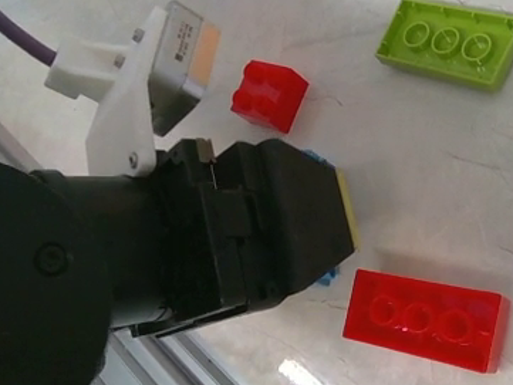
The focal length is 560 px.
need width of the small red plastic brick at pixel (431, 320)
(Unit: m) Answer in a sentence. The real width of the small red plastic brick at pixel (431, 320) is roughly 0.031 meters.
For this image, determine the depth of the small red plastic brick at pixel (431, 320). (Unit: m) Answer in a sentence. Seen from the camera, the small red plastic brick at pixel (431, 320) lies at a depth of 0.232 meters.
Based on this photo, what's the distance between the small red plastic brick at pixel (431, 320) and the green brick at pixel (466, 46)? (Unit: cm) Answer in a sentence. The 3D distance between the small red plastic brick at pixel (431, 320) and the green brick at pixel (466, 46) comes to 12.7 centimeters.
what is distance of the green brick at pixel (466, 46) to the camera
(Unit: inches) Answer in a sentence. From the lens, the green brick at pixel (466, 46) is about 10.0 inches away.
